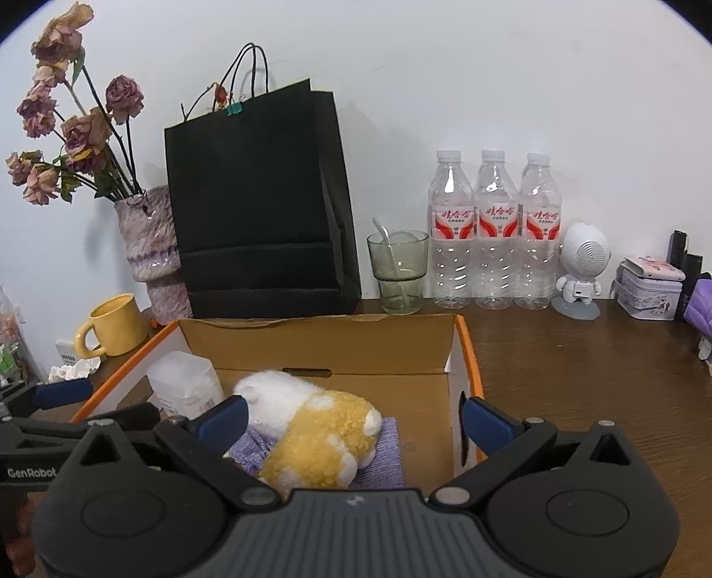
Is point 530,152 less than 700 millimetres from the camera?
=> Yes
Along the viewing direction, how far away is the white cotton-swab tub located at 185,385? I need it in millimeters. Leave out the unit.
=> 237
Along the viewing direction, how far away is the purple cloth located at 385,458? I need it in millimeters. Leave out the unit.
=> 241
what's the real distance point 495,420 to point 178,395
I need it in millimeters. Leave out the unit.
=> 233
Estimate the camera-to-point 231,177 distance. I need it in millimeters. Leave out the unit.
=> 386
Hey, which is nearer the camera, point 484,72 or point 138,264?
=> point 484,72
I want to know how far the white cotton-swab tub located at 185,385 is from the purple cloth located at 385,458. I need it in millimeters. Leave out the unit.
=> 169
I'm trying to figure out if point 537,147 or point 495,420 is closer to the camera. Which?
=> point 495,420
